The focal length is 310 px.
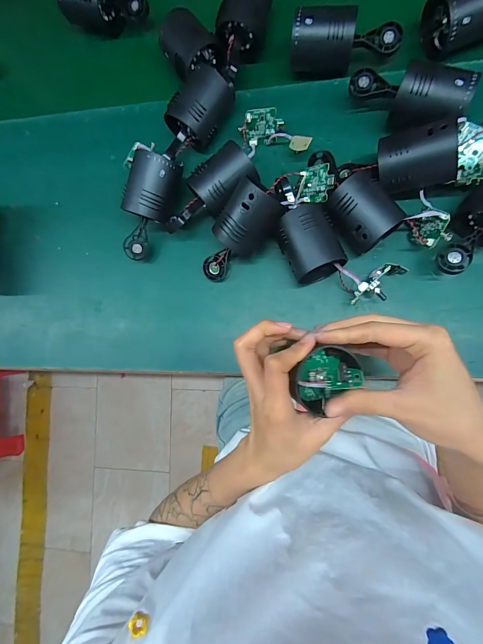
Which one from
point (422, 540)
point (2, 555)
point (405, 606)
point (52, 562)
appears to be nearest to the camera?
point (405, 606)

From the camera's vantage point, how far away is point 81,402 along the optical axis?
3.965ft

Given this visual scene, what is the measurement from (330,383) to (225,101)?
1.099 feet

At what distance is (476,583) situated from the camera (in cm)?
19.9

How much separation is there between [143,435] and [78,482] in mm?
312

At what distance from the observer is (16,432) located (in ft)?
4.183

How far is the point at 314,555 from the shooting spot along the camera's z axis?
231 mm

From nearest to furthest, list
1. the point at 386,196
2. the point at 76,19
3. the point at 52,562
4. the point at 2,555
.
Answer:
the point at 386,196 → the point at 76,19 → the point at 52,562 → the point at 2,555

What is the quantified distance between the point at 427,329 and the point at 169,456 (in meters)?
1.116

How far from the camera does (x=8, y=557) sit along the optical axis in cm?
133.3

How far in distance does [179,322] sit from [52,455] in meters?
1.162

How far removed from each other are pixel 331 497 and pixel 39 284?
423 mm

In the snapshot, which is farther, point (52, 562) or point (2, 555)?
point (2, 555)

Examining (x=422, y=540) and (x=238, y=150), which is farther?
(x=238, y=150)

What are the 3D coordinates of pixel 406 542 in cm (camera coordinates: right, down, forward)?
(12.1, 16.1, 22.7)

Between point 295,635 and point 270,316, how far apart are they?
26.4 centimetres

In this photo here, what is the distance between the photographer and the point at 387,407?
213 millimetres

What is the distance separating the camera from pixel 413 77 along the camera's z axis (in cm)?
29.8

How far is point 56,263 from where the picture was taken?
0.406m

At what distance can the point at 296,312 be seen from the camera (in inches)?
14.13

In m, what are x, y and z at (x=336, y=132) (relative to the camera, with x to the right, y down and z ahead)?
(0.119, -0.238, 0.390)

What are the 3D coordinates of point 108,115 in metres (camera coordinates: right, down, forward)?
(-0.178, -0.277, 0.416)

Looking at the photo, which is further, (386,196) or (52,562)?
(52,562)
